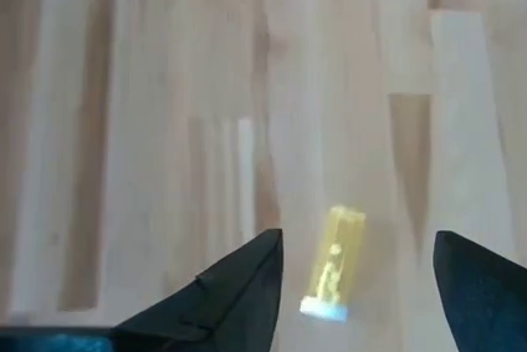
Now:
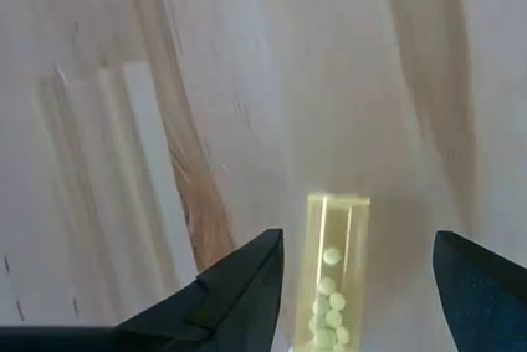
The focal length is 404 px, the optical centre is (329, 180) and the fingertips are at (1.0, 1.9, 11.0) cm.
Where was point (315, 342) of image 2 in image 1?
[319, 298]
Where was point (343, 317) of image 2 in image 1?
[337, 286]
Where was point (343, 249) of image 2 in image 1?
[343, 246]
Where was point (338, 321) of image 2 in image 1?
[334, 288]
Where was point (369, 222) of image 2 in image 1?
[363, 230]
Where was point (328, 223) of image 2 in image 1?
[337, 228]
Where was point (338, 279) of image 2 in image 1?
[338, 264]
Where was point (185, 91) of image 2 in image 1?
[269, 143]
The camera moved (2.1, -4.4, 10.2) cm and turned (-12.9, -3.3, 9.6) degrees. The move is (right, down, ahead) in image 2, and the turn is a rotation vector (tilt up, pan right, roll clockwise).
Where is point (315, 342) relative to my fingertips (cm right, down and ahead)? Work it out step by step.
In image 1: (319, 298)
Lens distortion: small
Without the rotation = (319, 298) rotated by (12.9, 3.3, -9.6) degrees = (354, 202)
Disparity in y = 202 − 342 = -140 px
Pixels from centre = 202 − 180 = 22 px
Depth = (focal length × move down − pixels from centre × move ahead) ÷ disparity = (404 × (-4.4) − 22 × 10.2) ÷ (-140) = (-1777.6 − 224.4) ÷ (-140) = -2002 ÷ (-140) = 14.3 cm
Right of the camera = (x − centre x) × depth ÷ focal length = (315 − 329) × 14.3 ÷ 404 = -0.5 cm
Down from the camera = (y − centre y) × depth ÷ focal length = (342 − 180) × 14.3 ÷ 404 = 5.7 cm
Offset = (right, down, depth) − fingertips = (-0.5, 5.7, 14.3) − (1.0, 1.9, 11.0) = (-1.5, 3.8, 3.3) cm
Would closing now pinch that exact spot? no
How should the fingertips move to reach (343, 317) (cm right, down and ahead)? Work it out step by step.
In image 1: (337, 286)
Lens distortion: small
Without the rotation = (337, 286) rotated by (12.9, 3.3, -9.6) degrees = (369, 189)
Disparity in y = 189 − 317 = -128 px
Pixels from centre = 189 − 180 = 9 px
Depth = (focal length × move down − pixels from centre × move ahead) ÷ disparity = (404 × (-4.4) − 9 × 10.2) ÷ (-128) = (-1777.6 − 91.8) ÷ (-128) = -1869.4 ÷ (-128) = 14.6 cm
Right of the camera = (x − centre x) × depth ÷ focal length = (343 − 329) × 14.6 ÷ 404 = 0.5 cm
Down from the camera = (y − centre y) × depth ÷ focal length = (317 − 180) × 14.6 ÷ 404 = 5.0 cm
Offset = (right, down, depth) − fingertips = (0.5, 5.0, 14.6) − (1.0, 1.9, 11.0) = (-0.5, 3.1, 3.6) cm
Would closing now pinch that exact spot? no
